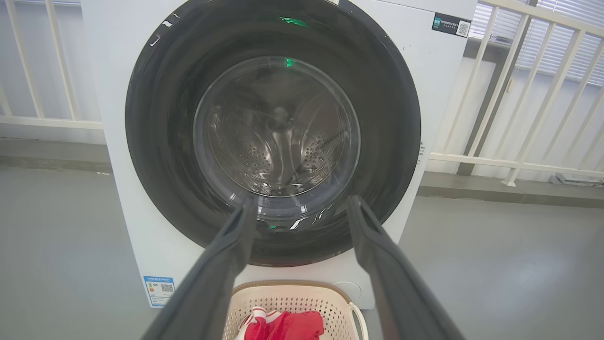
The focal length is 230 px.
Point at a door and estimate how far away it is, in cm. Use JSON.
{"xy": [387, 123], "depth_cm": 37.5}
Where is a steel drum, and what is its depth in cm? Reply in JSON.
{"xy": [278, 137], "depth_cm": 44.6}
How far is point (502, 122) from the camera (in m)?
1.396
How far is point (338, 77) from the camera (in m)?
0.356
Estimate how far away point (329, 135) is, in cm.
43.0
